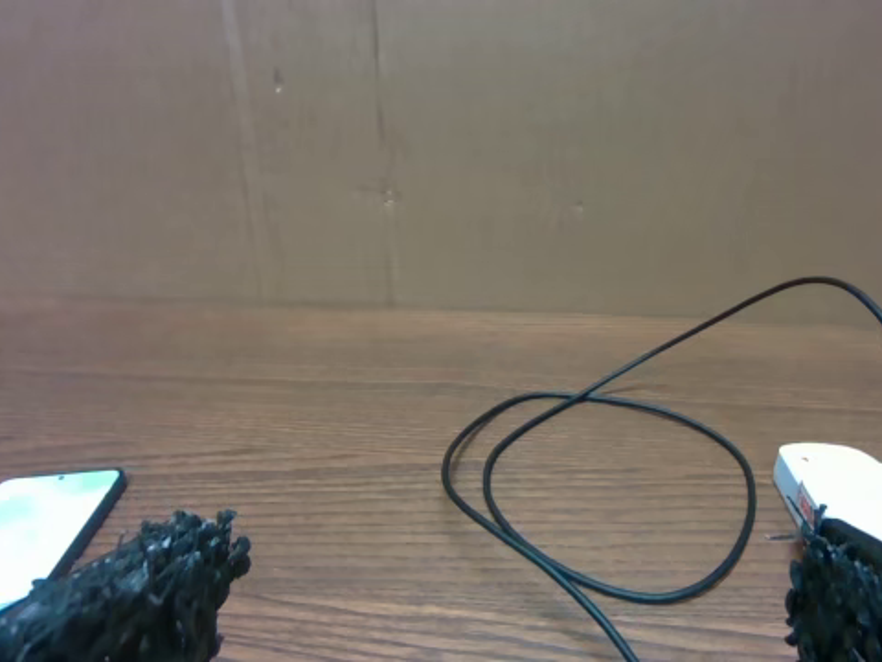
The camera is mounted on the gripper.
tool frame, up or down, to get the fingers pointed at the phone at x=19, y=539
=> Down
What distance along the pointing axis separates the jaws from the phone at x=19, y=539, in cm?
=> 17.3 cm
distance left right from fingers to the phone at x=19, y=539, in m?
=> Left by 0.275 m
